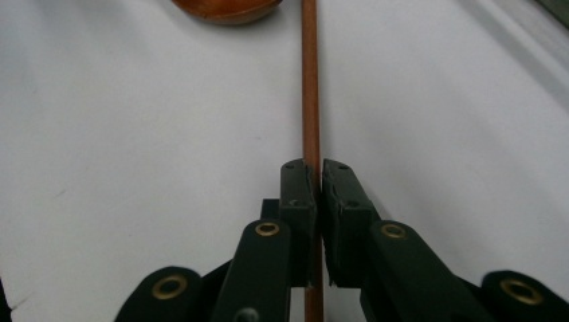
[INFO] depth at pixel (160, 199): 12 centimetres.
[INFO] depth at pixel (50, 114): 14 centimetres.
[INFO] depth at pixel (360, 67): 14 centimetres.
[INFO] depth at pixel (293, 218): 7 centimetres.
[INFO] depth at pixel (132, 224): 12 centimetres.
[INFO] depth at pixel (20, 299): 11 centimetres.
